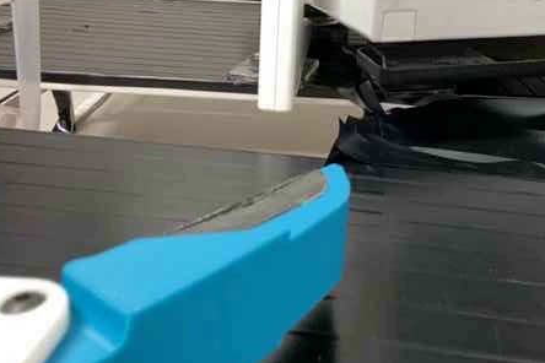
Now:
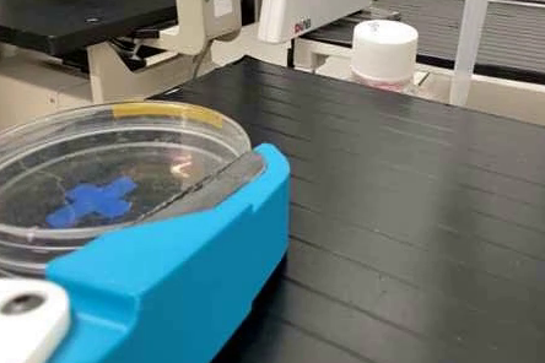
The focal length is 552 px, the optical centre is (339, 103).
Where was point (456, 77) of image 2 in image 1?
[23, 90]
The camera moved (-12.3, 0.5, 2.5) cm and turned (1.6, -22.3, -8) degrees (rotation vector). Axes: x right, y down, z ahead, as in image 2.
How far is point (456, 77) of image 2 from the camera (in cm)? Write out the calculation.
Same point in image 1: (23, 90)
Lens distortion: small
Corrected for the turn = (23, 90) rotated by (-1.6, 22.3, 8) degrees = (269, 82)
Parallax in x = 269 - 456 = -187 px
Pixels from centre = 269 - 339 = -70 px
Depth = (focal length · move right - pixels from centre · move ahead) / parallax = (552 · (-12.3) - (-70) · 2.5) / (-187) = (-6789.6 - (-175)) / (-187) = -6614.6 / (-187) = 35.4 cm
